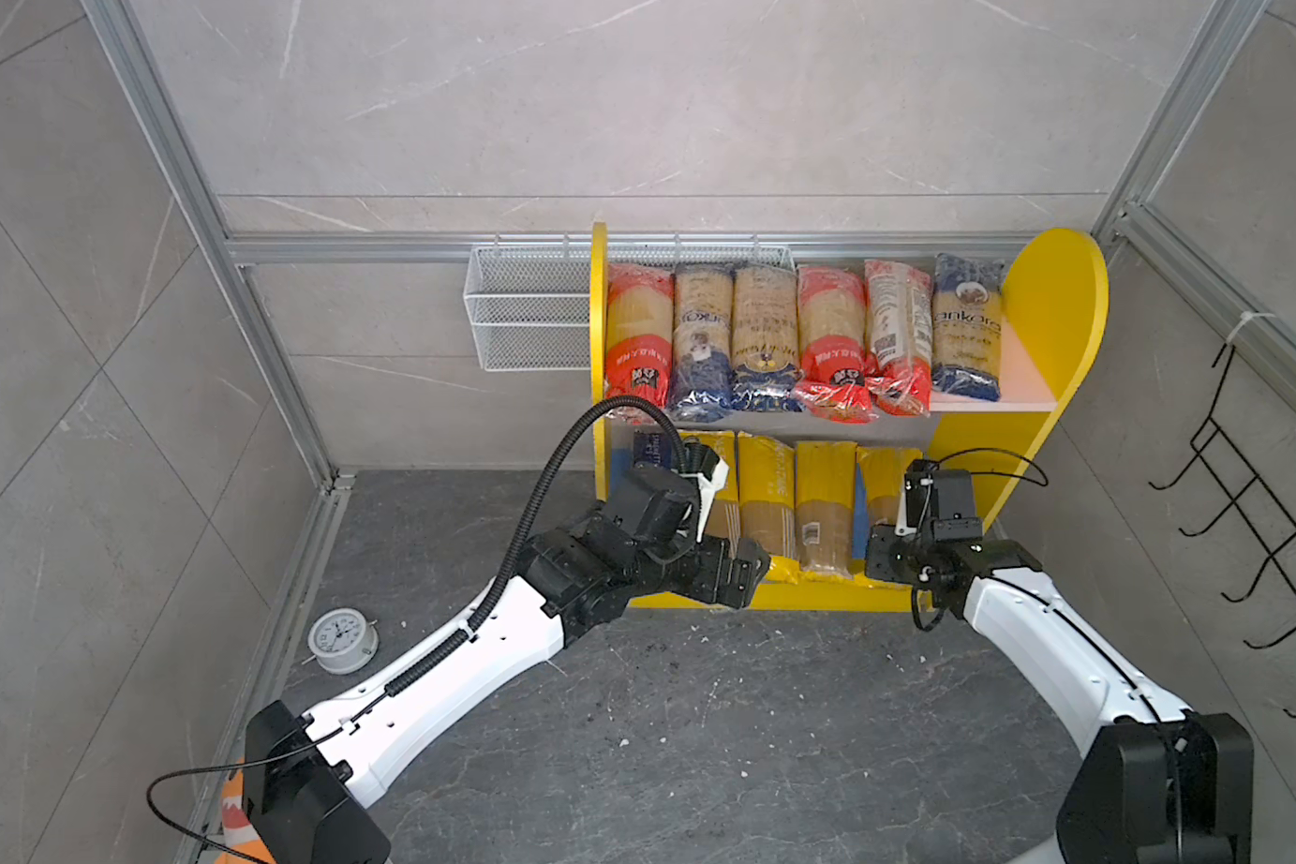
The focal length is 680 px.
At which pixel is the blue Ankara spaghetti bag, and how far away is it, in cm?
(965, 317), 78.1 cm
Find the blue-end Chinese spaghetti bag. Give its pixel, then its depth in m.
(768, 370), 0.716 m
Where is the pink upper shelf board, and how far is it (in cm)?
(1020, 390), 73.5 cm
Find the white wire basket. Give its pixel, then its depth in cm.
(520, 300), 92.3 cm
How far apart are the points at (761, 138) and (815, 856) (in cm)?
88.2
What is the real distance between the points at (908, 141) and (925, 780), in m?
0.807
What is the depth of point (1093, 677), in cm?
49.6
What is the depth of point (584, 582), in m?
0.515
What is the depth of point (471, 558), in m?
1.111
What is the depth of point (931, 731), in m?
0.922
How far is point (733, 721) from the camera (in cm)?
93.3
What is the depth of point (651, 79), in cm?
79.0
